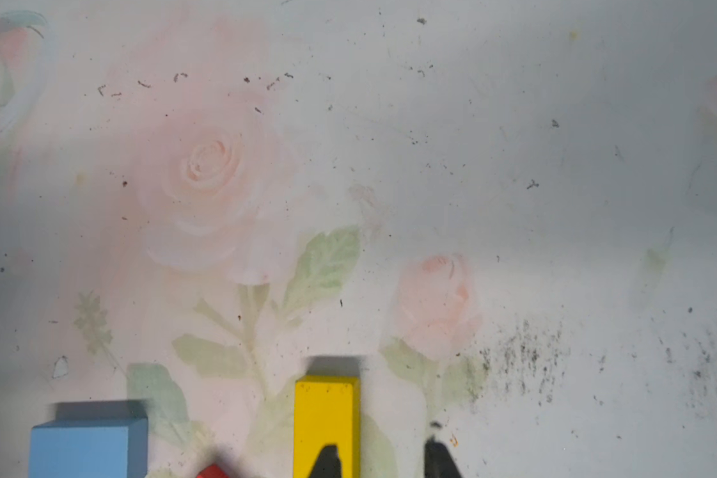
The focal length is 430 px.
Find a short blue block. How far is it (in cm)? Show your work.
Position in the image: (82, 452)
Opposite edges: (29, 452), (146, 452)
Span in the image = 146 − 29 = 117 px
Real span ≈ 6.4 cm
Distance = focal length × real span / span in the image = 430 × 6.4 / 117 = 23.5 cm
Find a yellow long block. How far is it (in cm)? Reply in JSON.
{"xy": [329, 397], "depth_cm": 20.7}
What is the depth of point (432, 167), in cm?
23.1
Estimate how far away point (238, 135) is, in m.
0.256
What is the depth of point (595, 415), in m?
0.199
